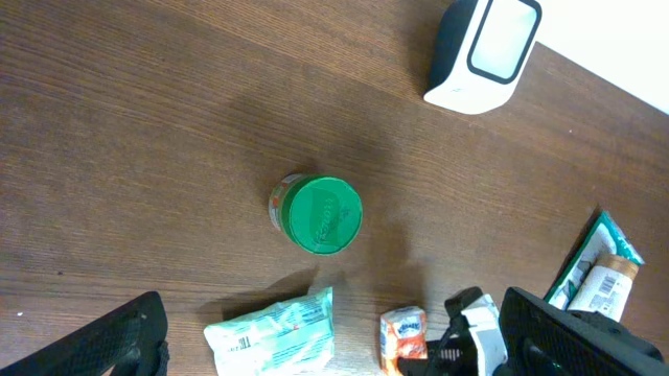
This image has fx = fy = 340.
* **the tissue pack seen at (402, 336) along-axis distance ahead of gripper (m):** 0.201
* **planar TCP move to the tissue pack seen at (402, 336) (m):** right: 0.076 / down: 0.249
